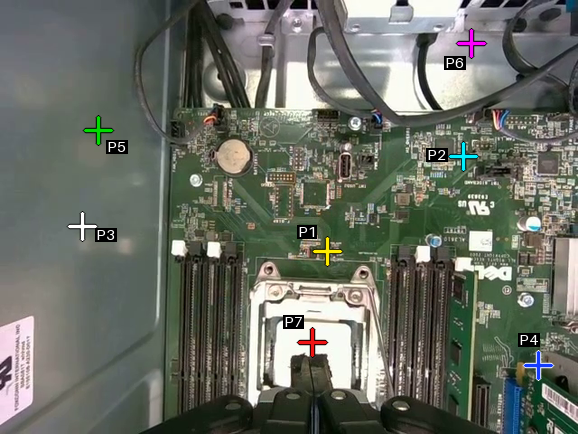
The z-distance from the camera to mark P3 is 14.2 cm.
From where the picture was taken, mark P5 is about 15.1 cm away.
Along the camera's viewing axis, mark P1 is 21.2 cm out.
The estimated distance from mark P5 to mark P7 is 15.3 cm.
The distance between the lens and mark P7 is 20.5 cm.
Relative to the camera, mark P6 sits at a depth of 21.8 cm.
